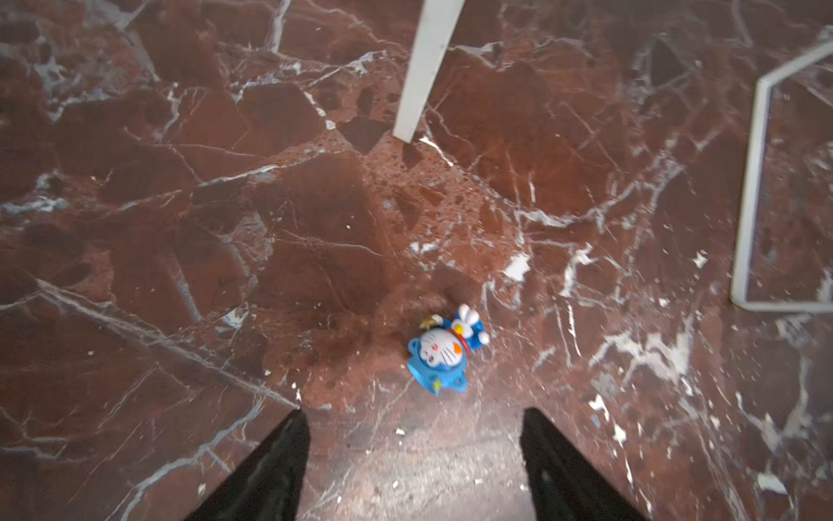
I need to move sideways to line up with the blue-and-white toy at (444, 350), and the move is 1.6 centimetres right.
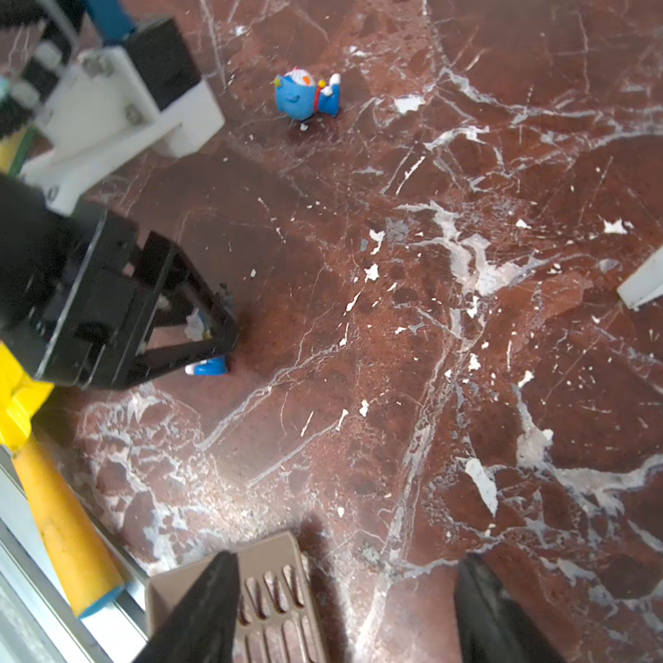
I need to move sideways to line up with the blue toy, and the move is 2.1 centimetres left.
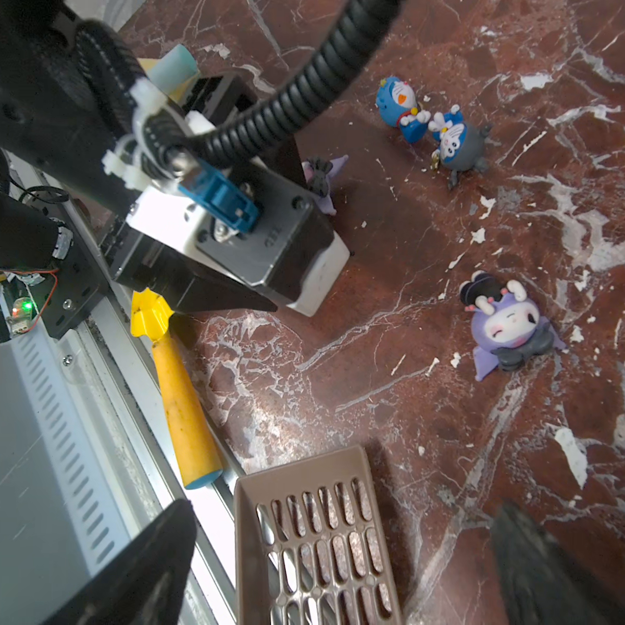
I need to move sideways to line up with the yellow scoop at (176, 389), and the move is 11.1 centimetres left.
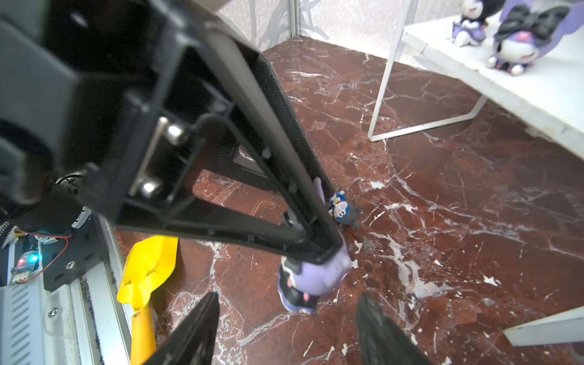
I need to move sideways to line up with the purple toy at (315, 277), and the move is 1.5 centimetres right.
